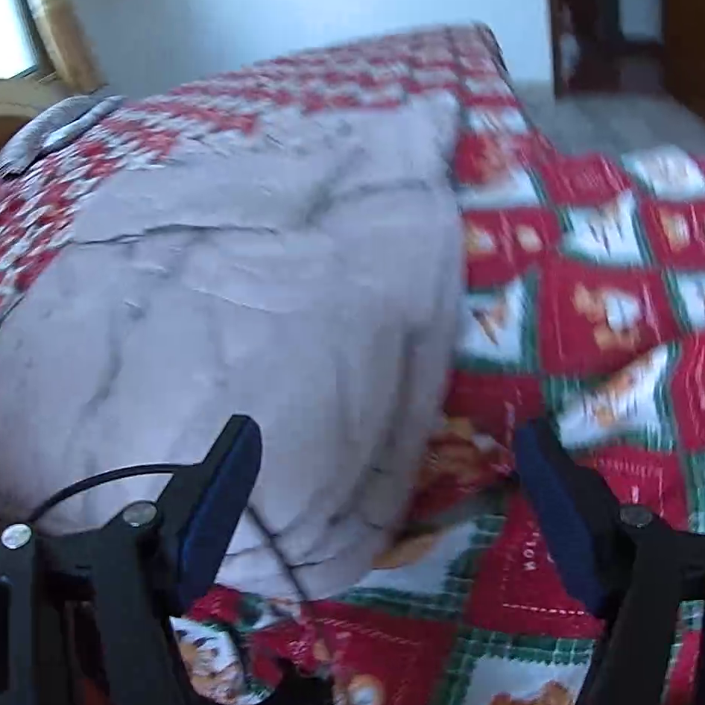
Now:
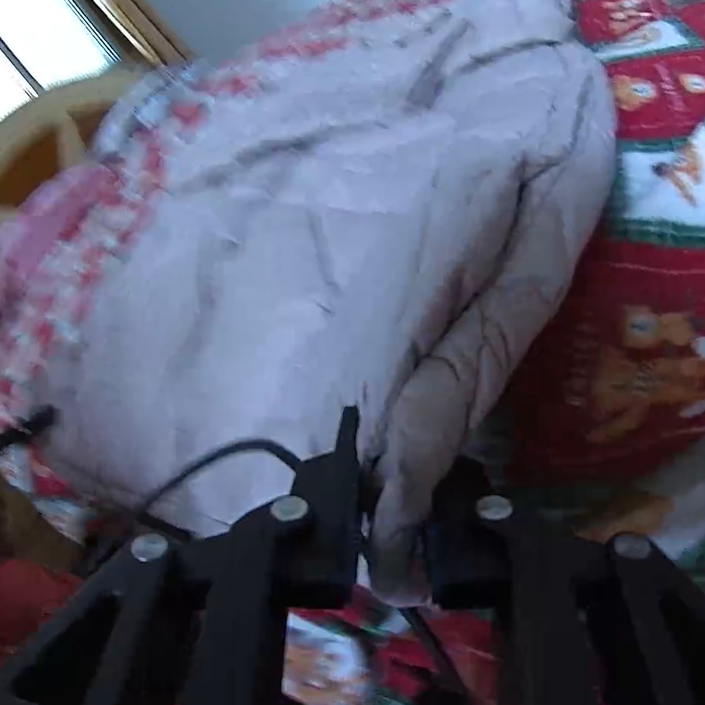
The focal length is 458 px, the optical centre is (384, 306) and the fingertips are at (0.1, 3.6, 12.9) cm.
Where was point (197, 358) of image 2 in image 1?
[107, 407]
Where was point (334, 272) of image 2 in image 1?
[228, 354]
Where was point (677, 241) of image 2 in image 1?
[477, 369]
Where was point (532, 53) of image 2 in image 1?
[408, 193]
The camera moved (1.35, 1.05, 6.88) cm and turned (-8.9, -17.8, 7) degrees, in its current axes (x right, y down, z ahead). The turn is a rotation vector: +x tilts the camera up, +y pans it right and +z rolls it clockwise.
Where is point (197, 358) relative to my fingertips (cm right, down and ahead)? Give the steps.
Match in image 1: (107, 407)
Lens distortion: too large to triangulate
Depth by eye ≈ 23.7 cm
Right of the camera ≈ -10.3 cm
Down from the camera ≈ 2.9 cm
Offset = (right, down, depth) - fingertips = (-10.3, 2.9, 23.7) - (0.1, 3.6, 12.9) = (-10.4, -0.7, 10.8) cm
Between the fingers? no
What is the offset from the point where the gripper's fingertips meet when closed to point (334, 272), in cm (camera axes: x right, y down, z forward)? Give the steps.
Match in image 1: (228, 354)
Lens distortion: too large to triangulate
Depth by eye ≈ 20.9 cm
Right of the camera = (x - centre x) * depth / focal length = (334 - 384) * 20.9 / 458 = -2.3 cm
Down from the camera = (y - centre y) * depth / focal length = (272 - 306) * 20.9 / 458 = -1.6 cm
Offset = (right, down, depth) - fingertips = (-2.3, -1.6, 20.9) - (0.1, 3.6, 12.9) = (-2.4, -5.2, 8.0) cm
Between the fingers? no
